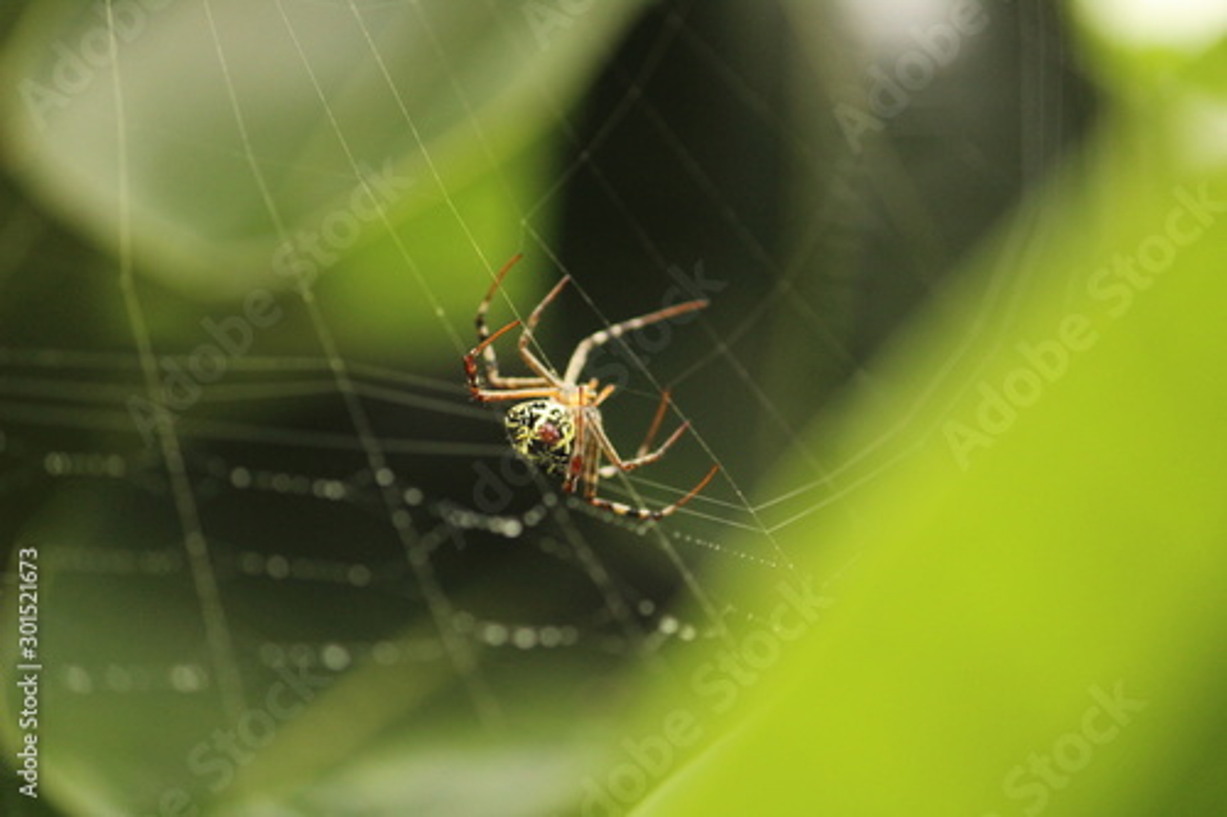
Q: Quick one: is the spider at (x=568, y=406) under 1 centimetre wide? Answer yes or no.
A: No
Q: How far into the scene is the spider at (x=568, y=406), counting from the camera, in cm? A rough figure will do. Say it as you would aloud.
A: Twenty centimetres
